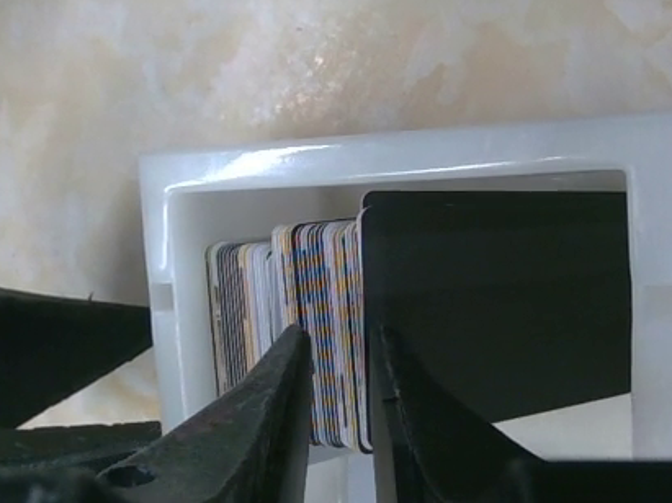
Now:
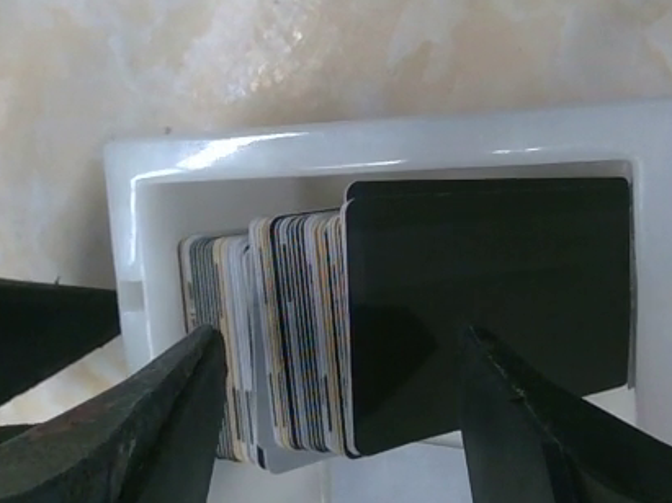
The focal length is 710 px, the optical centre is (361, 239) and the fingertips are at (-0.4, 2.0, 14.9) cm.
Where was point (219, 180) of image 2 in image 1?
[245, 189]
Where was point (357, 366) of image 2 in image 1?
[370, 366]
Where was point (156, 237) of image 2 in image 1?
[186, 243]
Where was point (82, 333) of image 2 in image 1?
[114, 347]
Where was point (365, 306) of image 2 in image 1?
[378, 309]
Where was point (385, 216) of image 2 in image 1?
[397, 224]
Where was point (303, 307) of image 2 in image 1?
[321, 310]
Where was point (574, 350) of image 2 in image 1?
[578, 349]
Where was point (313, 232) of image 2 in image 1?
[331, 239]
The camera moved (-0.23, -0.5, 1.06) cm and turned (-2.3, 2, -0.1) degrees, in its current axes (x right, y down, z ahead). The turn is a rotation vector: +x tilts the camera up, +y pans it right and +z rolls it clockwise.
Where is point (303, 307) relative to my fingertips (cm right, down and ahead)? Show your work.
Same point in image 1: (321, 310)
Lens distortion: small
With the camera's turn undone = (321, 310) rotated by (2.3, -2, 0.1) degrees = (296, 281)
Shift in y = 281 - 307 = -26 px
Pixels from centre = 281 - 239 = 42 px
Depth = (focal length × move down - pixels from centre × move ahead) / shift = (710 × (-0.5) - 42 × 1.06) / (-26) = (-355 - 44.52) / (-26) = -399.52 / (-26) = 15.4 cm
Right of the camera = (x - centre x) × depth / focal length = (303 - 361) × 15.4 / 710 = -1.3 cm
Down from the camera = (y - centre y) × depth / focal length = (307 - 239) × 15.4 / 710 = 1.5 cm
From the fingertips = (right, down, depth) - fingertips = (-1.3, 1.5, 15.4) - (-0.4, 2.0, 14.9) = (-0.9, -0.5, 0.5) cm
If I closed now, would that point be between the fingertips? maybe
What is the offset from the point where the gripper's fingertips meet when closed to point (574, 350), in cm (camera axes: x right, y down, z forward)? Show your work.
Same point in image 1: (578, 349)
Lens distortion: small
With the camera's turn undone = (578, 349) rotated by (2.3, -2, 0.1) degrees = (550, 319)
Shift in y = 319 - 350 = -31 px
Pixels from centre = 319 - 239 = 80 px
Depth = (focal length × move down - pixels from centre × move ahead) / shift = (710 × (-0.5) - 80 × 1.06) / (-31) = (-355 - 84.8) / (-31) = -439.8 / (-31) = 14.2 cm
Right of the camera = (x - centre x) × depth / focal length = (574 - 361) × 14.2 / 710 = 4.3 cm
Down from the camera = (y - centre y) × depth / focal length = (350 - 239) × 14.2 / 710 = 2.2 cm
From the fingertips = (right, down, depth) - fingertips = (4.3, 2.2, 14.2) - (-0.4, 2.0, 14.9) = (4.7, 0.2, -0.7) cm
If I closed now, would that point be between the fingertips? maybe
